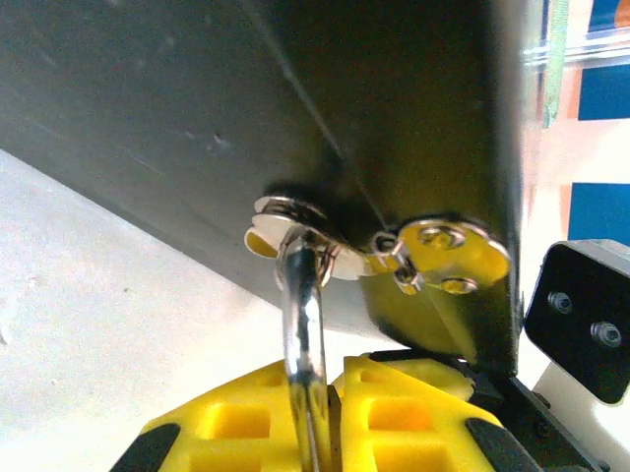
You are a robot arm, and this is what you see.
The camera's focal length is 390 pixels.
I'd like to know the distance between point <100, 325> and the hasp at pixel <295, 221>. Tell me briefly.
Best guess: 63 mm.
Range to the hasp at pixel <295, 221>? Answer in a sentence.
The hasp at pixel <295, 221> sits about 60 mm away.
Which is closer to the camera if you compare point <260, 302> and point <94, 235>? Answer in a sentence.
Point <94, 235> is closer to the camera.
